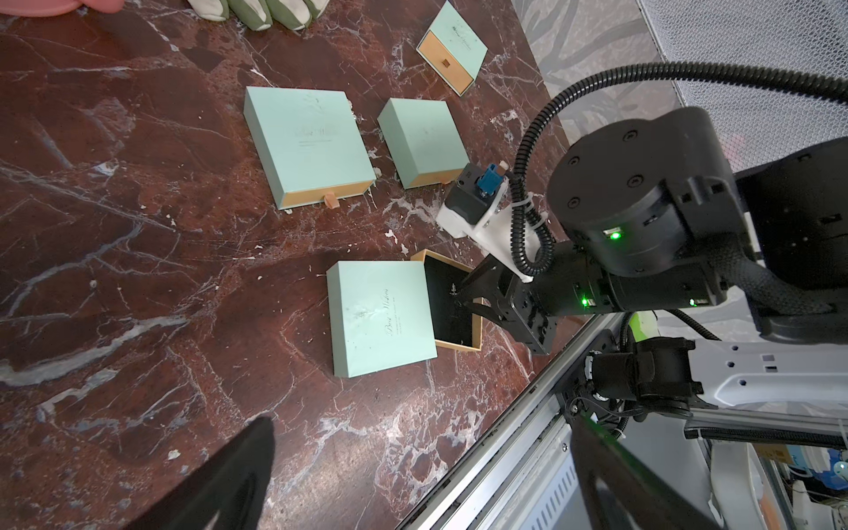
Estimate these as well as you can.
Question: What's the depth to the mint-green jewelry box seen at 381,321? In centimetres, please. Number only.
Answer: 26.8

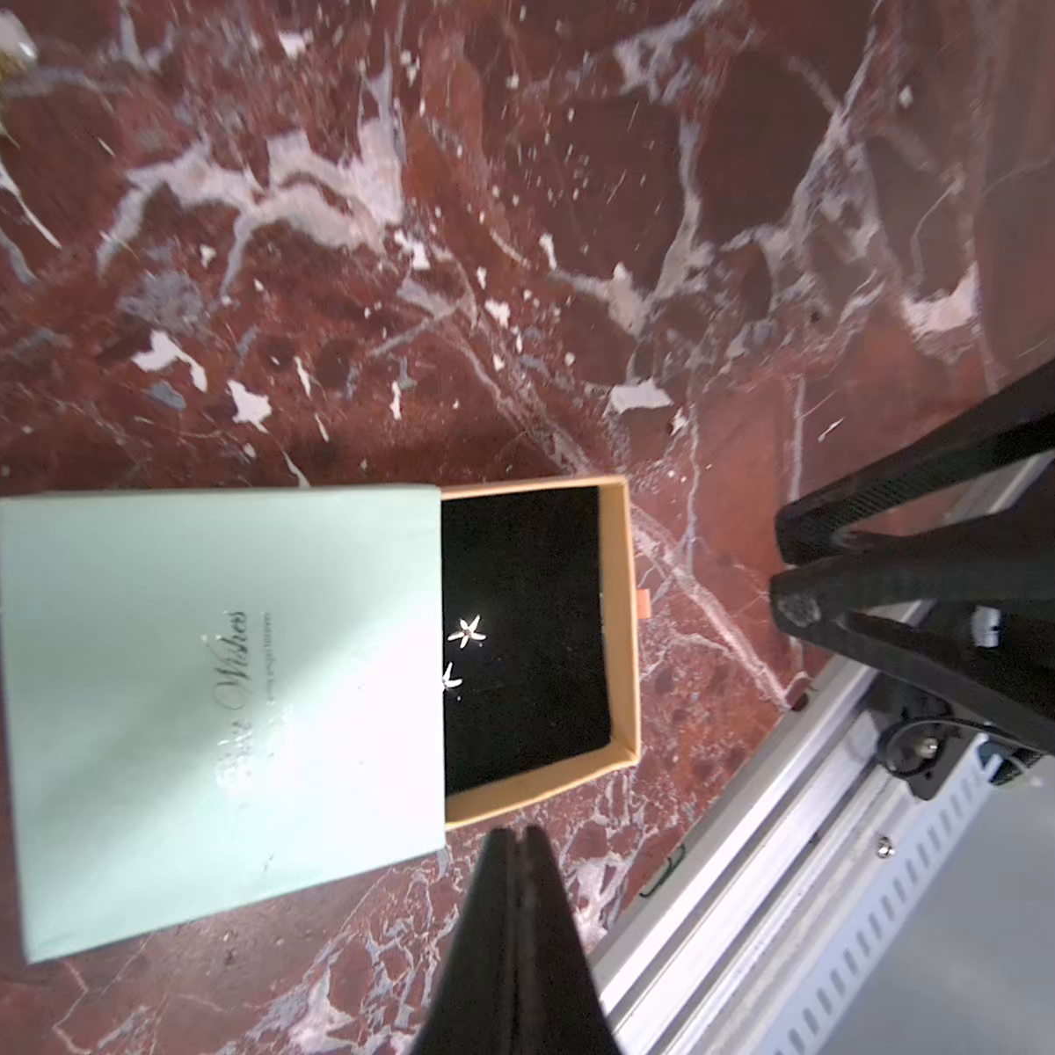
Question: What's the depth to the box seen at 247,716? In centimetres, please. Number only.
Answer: 13.6

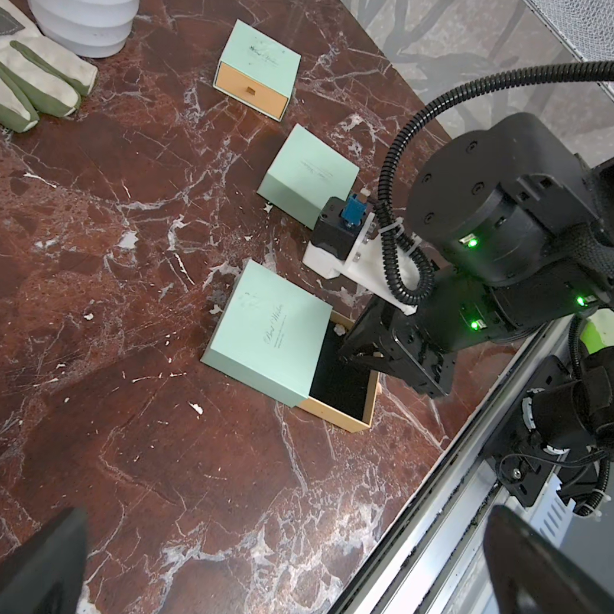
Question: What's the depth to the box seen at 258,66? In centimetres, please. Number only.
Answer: 49.0

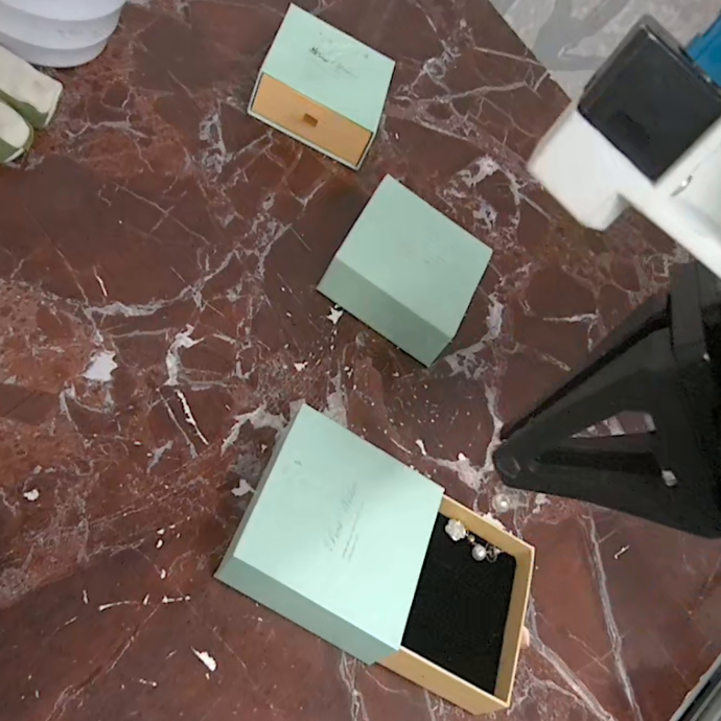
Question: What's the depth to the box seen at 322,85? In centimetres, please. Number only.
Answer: 51.4

